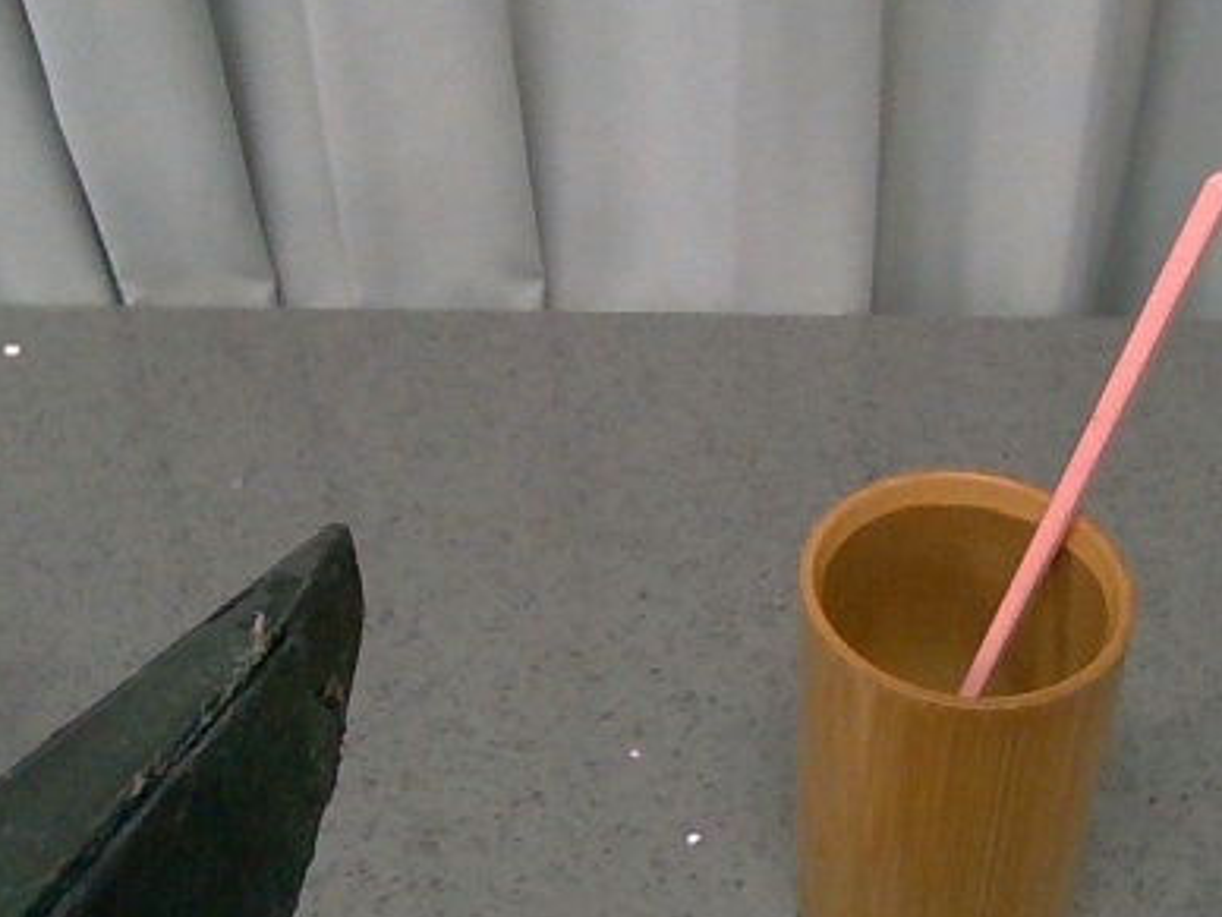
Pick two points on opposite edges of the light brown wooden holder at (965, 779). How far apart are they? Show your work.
Physical span ≈ 7.5 cm
Edges: (802, 741), (1107, 746)
Span in pixels = √((1107 − 802)² + (746 − 741)²) = 305 px
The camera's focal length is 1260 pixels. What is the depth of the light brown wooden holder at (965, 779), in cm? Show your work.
Depth = focal length × physical span / span in pixels = 1260 × 7.5 / 305 = 31.0 cm
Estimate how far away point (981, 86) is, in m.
0.625
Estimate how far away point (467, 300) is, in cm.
66.5
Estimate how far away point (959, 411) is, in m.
0.587
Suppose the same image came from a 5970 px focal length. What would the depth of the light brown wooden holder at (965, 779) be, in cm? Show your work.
Depth = focal length × physical span / span in pixels = 5970 × 7.5 / 305 = 146.8 cm
